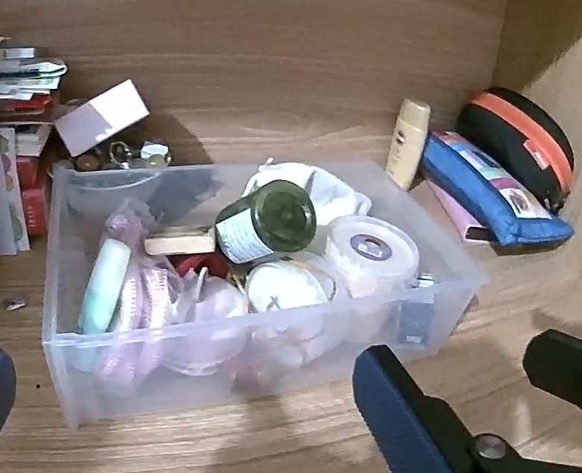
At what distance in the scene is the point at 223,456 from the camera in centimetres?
22.2

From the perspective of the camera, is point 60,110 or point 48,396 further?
point 60,110

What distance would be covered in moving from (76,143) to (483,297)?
0.36 metres

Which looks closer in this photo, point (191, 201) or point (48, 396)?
point (48, 396)

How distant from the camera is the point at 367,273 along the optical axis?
0.873ft

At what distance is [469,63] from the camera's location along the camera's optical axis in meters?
0.50

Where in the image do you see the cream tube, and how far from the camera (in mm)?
(407, 142), 477 mm

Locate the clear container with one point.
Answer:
(264, 334)

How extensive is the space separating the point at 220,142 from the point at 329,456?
322mm

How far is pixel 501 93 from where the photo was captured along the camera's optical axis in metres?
0.46

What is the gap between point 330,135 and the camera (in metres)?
0.50

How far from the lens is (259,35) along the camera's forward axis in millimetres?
405

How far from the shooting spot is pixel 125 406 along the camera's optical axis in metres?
0.22

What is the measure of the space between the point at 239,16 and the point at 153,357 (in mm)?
322

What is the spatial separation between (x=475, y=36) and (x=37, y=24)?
475 mm

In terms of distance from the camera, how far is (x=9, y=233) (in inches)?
12.09

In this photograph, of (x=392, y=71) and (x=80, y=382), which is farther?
(x=392, y=71)

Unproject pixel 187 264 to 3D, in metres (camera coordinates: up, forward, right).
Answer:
(-0.016, 0.252, -0.058)

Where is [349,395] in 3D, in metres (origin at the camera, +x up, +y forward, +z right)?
(-0.097, 0.272, 0.039)
